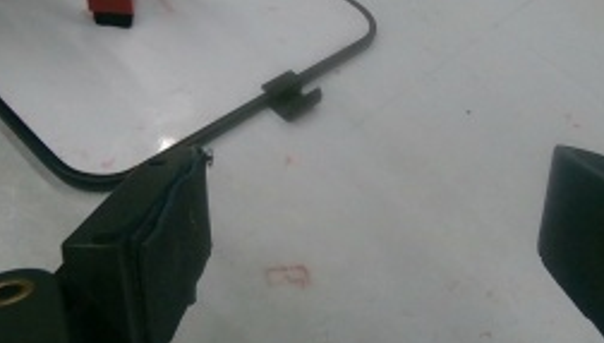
farther object (point (588, 265) | the small black clip at pixel (288, 94)) = the small black clip at pixel (288, 94)
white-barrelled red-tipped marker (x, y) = not in the image
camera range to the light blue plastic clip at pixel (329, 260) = no light blue plastic clip in view
measured depth of point (432, 233) = 18.6 centimetres
